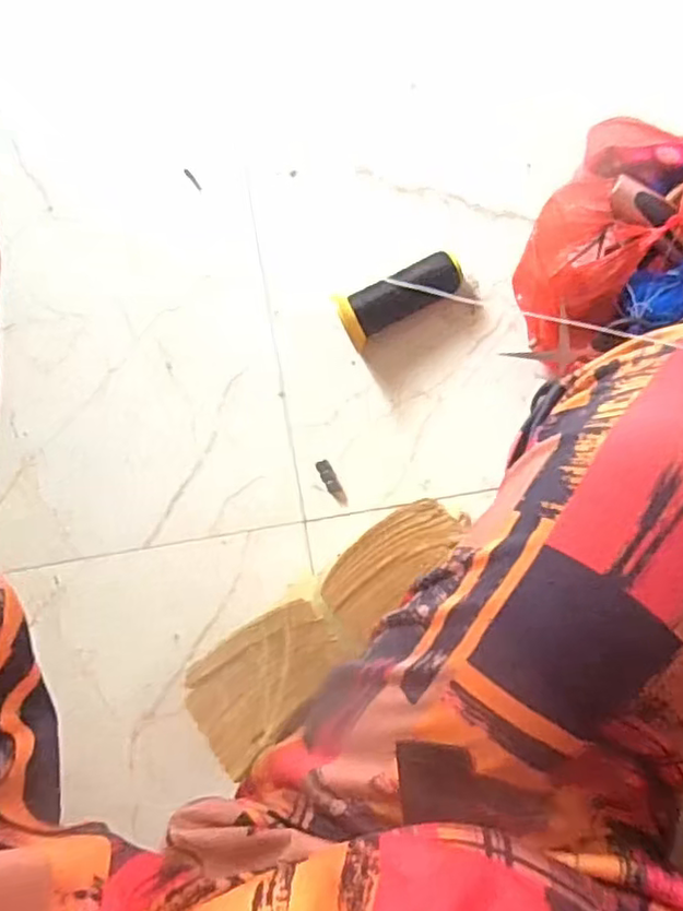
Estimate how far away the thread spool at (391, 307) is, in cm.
68.0
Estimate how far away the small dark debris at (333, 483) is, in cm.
71.5
